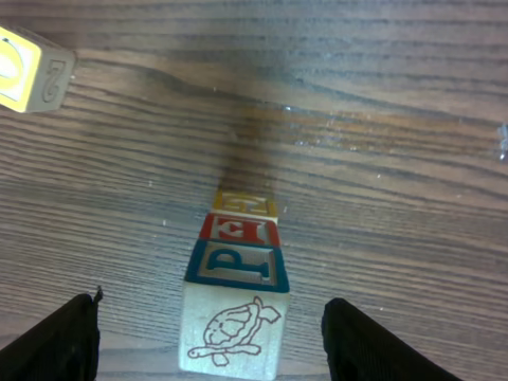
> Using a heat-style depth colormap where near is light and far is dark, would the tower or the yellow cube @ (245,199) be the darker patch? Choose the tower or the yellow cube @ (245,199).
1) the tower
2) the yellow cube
2
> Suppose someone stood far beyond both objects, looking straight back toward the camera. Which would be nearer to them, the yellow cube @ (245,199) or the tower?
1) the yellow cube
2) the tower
1
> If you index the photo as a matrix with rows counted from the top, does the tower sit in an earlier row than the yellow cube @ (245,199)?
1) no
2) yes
1
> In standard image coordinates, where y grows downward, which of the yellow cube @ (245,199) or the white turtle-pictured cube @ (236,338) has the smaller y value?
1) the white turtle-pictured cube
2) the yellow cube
2
